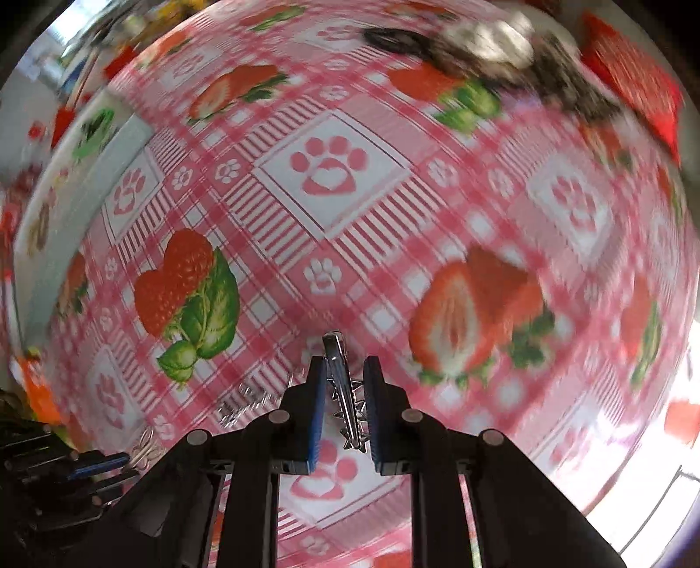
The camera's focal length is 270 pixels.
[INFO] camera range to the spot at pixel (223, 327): 156 mm
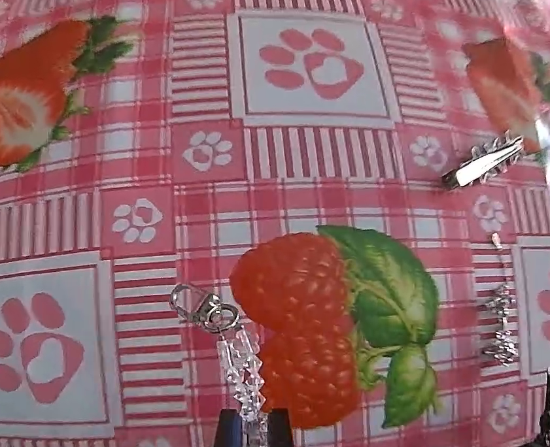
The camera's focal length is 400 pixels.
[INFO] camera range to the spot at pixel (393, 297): 159 mm
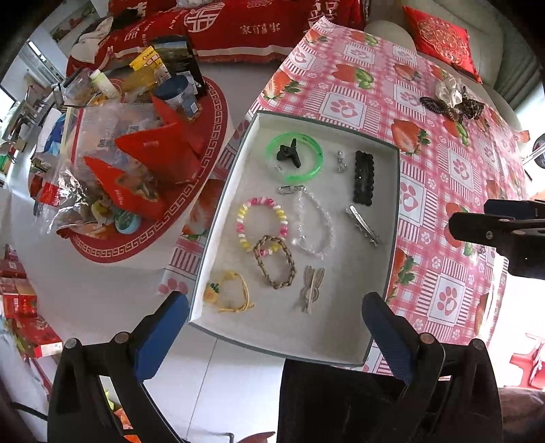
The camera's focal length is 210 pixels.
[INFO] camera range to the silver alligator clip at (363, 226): 253 mm
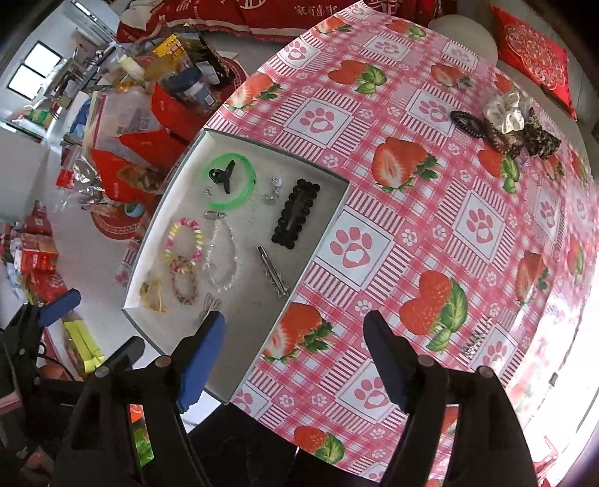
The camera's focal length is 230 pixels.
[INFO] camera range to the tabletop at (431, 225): 236 mm
